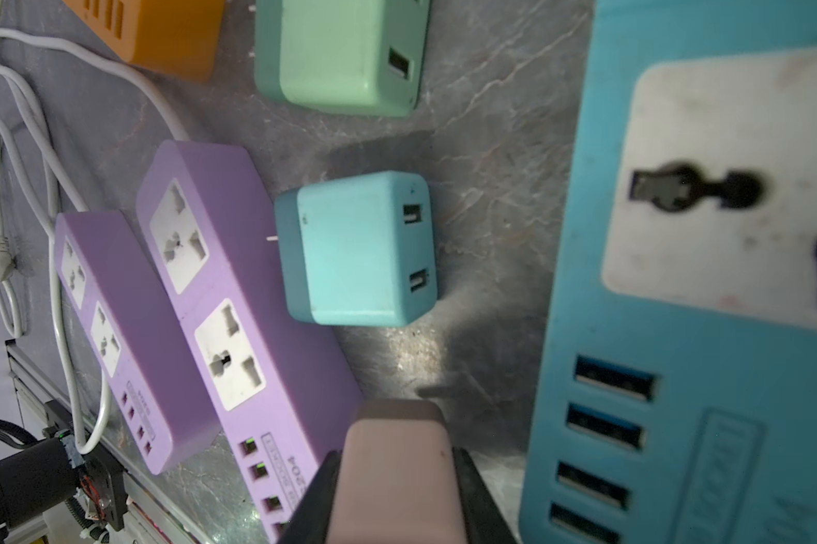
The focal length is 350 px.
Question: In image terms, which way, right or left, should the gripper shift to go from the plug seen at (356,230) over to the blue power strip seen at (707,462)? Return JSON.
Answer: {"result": "right"}

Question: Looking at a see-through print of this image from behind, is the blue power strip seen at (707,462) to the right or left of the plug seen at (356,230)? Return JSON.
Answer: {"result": "left"}

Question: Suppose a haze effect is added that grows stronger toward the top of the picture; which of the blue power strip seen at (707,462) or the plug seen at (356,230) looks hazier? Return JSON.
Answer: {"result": "the plug"}

